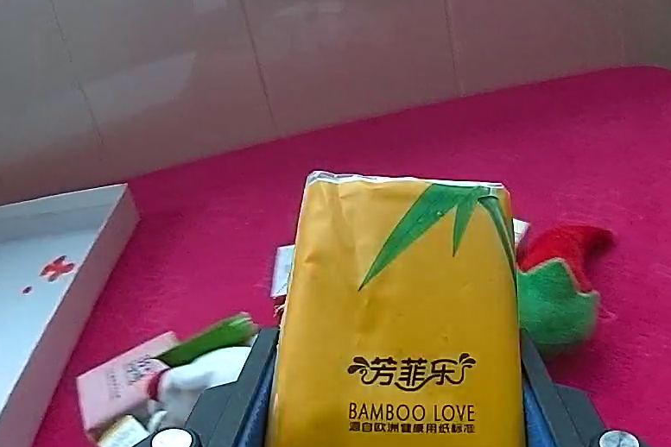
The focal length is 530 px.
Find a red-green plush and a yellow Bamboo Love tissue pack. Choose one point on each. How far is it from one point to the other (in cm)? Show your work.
Red-green plush: pixel (558, 305), depth ≈ 24.3 cm
Yellow Bamboo Love tissue pack: pixel (399, 368), depth ≈ 9.3 cm
Gap in the image plane ≈ 8.2 cm
Depth gap = 24.3 − 9.3 = 15.0 cm
Total distance = √(gap in the image plane² + depth gap²) = √(8.2² + 15.0²) = 17.1 cm
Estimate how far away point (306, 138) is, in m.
0.535
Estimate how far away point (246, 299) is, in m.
0.348
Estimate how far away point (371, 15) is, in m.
0.492
